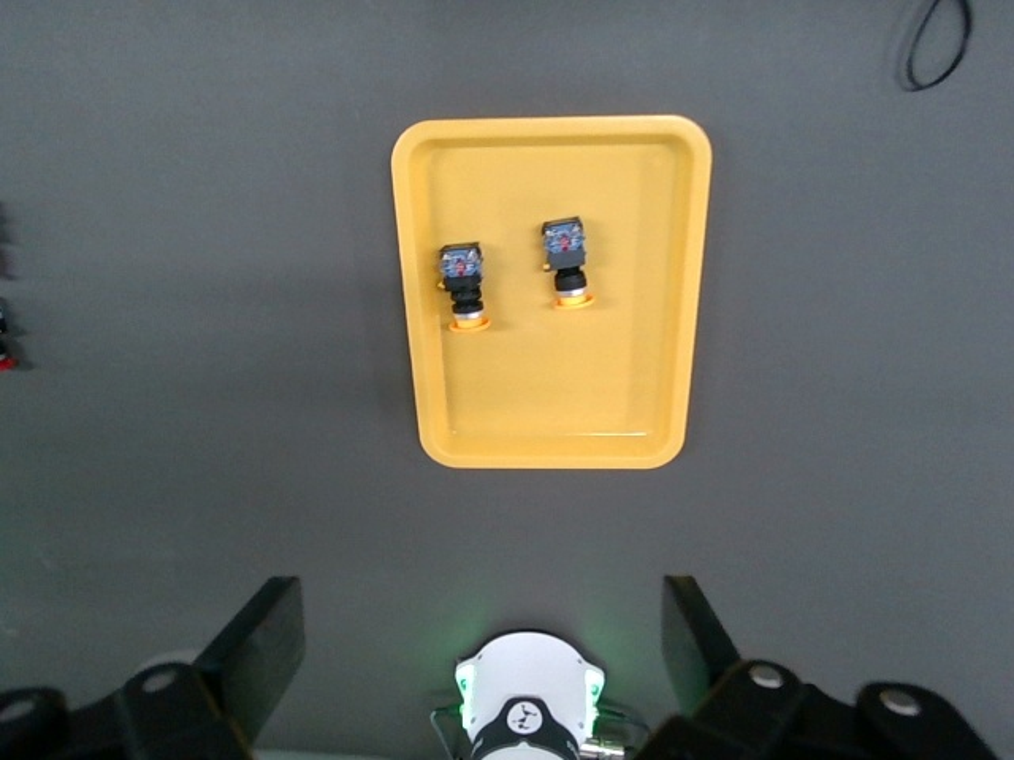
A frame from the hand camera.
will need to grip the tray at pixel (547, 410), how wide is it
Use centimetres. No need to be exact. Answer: Just about 27 cm.
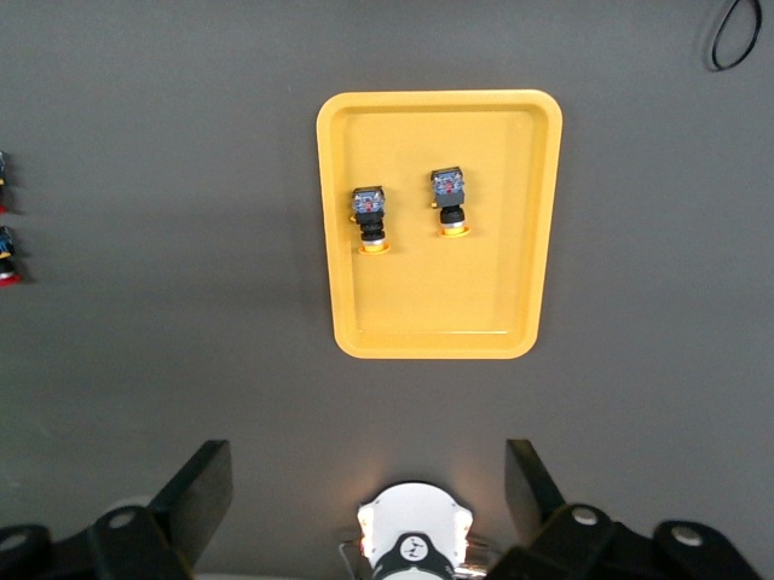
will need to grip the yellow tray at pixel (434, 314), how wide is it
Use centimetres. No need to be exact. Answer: Just about 27 cm.
